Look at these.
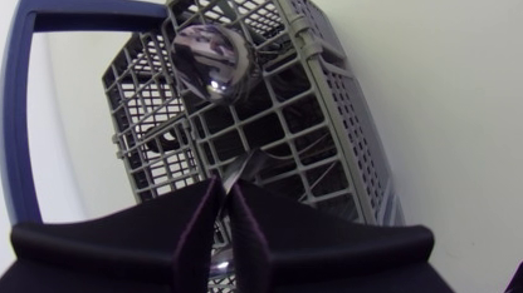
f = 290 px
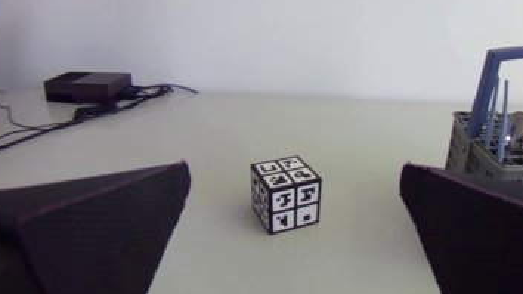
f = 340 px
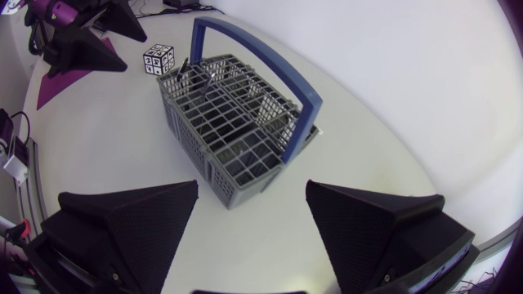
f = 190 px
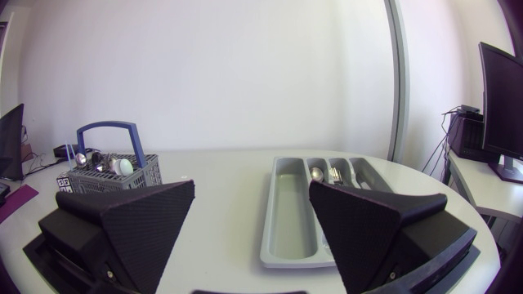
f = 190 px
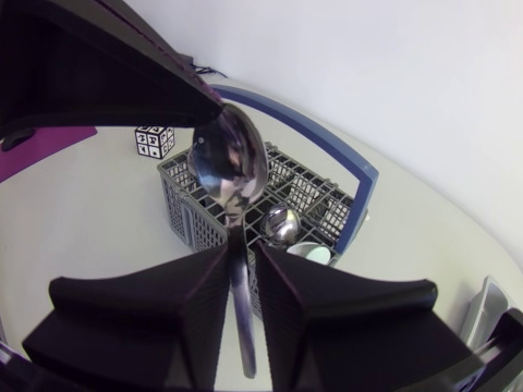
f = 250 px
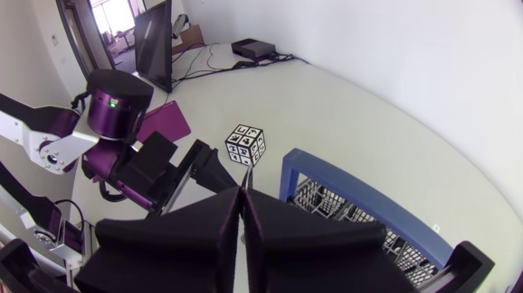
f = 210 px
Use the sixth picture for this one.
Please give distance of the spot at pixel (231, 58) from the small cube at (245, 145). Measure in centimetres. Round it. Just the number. 70
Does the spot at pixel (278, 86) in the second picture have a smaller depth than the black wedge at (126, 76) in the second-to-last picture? No.
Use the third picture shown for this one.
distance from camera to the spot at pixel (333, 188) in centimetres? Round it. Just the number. 8
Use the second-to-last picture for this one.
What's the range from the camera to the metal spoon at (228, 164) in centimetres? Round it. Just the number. 9
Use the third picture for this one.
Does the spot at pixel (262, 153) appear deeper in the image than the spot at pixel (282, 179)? No.
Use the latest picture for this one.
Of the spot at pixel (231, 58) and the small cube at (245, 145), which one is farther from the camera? spot at pixel (231, 58)
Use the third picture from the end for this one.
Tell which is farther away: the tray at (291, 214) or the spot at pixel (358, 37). spot at pixel (358, 37)
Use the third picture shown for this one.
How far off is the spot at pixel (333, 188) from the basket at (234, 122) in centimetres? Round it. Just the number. 17
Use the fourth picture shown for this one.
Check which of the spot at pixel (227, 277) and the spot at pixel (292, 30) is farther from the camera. spot at pixel (292, 30)
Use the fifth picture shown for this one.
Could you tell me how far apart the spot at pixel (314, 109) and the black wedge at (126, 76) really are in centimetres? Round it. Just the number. 74
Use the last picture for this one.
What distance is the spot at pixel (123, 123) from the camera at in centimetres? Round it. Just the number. 16
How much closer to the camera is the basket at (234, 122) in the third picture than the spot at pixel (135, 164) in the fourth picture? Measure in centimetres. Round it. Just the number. 9
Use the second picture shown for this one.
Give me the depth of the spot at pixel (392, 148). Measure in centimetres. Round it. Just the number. 53
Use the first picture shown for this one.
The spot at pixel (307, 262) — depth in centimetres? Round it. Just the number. 4
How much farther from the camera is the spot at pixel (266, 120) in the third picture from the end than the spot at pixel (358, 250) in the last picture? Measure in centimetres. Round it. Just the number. 74
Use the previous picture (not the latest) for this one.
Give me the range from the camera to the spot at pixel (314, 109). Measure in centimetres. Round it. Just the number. 72
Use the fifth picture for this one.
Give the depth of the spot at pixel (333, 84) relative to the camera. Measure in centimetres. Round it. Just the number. 63
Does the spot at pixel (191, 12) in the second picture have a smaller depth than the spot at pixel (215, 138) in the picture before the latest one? No.
